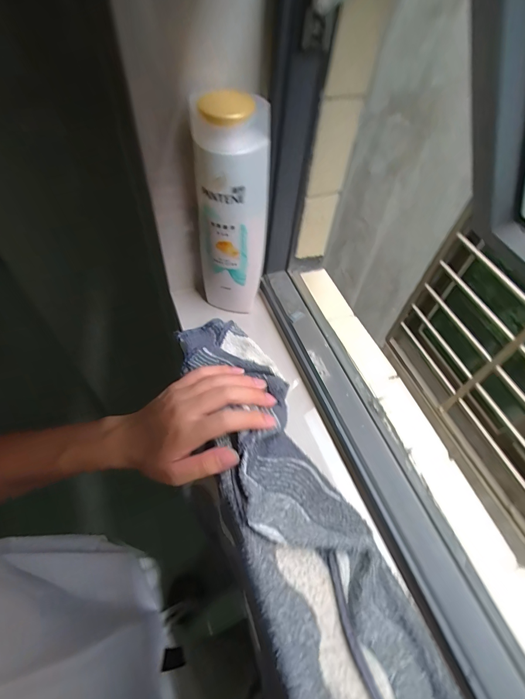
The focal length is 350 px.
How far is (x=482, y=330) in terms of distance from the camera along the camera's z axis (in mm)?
1335

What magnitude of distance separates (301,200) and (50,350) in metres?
1.021

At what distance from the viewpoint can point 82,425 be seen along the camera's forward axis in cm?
37.2

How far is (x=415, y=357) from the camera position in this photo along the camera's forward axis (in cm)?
160.7

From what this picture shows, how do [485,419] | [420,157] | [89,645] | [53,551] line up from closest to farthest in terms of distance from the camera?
[89,645]
[53,551]
[420,157]
[485,419]

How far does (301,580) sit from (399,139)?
1.465 m

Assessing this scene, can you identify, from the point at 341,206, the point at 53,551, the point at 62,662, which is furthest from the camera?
the point at 341,206

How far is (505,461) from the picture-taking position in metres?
1.320

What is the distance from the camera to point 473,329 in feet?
4.471

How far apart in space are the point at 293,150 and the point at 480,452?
147.5 cm

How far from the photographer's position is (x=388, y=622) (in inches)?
10.15

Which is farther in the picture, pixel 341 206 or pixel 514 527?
pixel 341 206

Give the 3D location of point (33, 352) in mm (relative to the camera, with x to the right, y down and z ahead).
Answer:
(-712, 8, 1088)

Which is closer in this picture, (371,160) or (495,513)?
(495,513)

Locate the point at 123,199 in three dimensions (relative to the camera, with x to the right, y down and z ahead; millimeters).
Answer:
(-289, -312, 726)

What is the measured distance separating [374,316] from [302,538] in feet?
5.078

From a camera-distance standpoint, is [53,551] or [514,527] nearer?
[53,551]

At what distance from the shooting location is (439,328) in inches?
58.43

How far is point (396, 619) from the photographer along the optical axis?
0.844 feet

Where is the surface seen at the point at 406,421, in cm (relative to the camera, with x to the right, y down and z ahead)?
(15.3, 7.6, 37.2)

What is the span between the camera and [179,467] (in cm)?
32.0

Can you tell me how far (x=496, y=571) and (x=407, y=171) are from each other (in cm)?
130.9

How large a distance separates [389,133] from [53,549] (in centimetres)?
154.2
